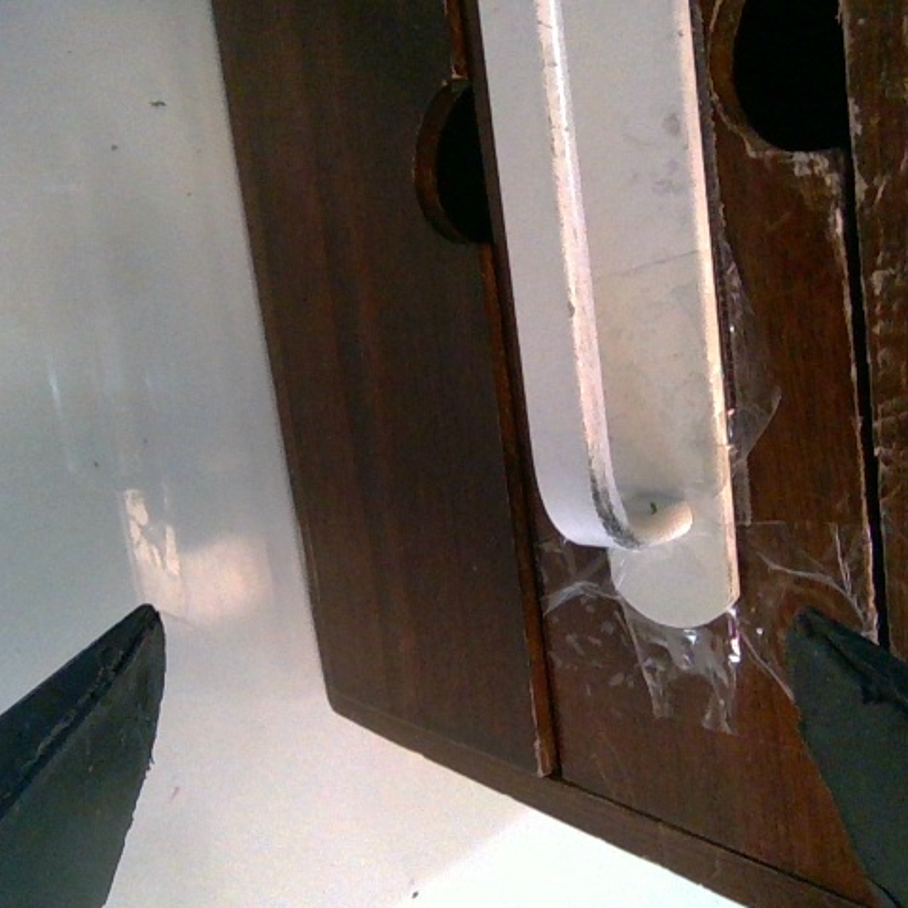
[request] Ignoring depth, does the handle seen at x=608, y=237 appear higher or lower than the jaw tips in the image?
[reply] higher
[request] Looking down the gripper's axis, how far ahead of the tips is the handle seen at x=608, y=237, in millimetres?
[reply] 68 mm
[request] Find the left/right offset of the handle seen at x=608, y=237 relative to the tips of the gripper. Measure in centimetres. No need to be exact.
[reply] right: 3 cm
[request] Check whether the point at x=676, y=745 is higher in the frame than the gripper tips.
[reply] no
